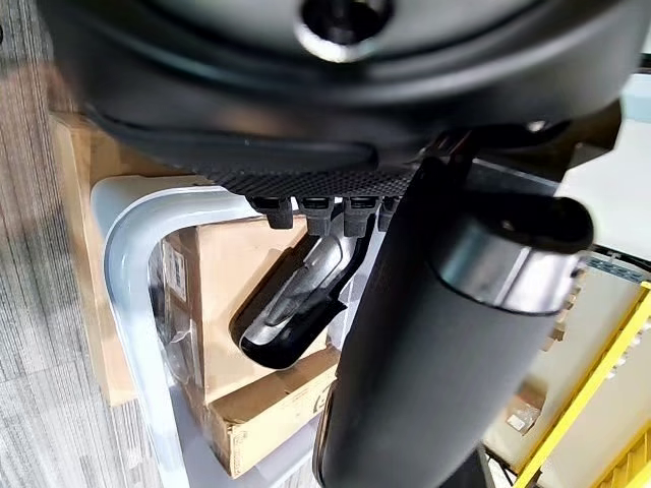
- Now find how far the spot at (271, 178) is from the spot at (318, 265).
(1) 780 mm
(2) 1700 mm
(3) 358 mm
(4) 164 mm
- (3)
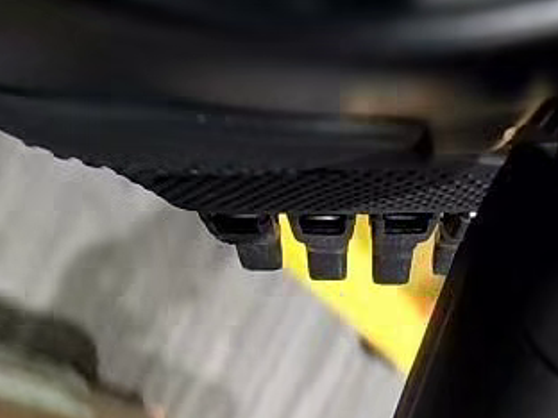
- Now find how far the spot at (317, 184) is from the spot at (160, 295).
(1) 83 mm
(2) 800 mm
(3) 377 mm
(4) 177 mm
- (2)
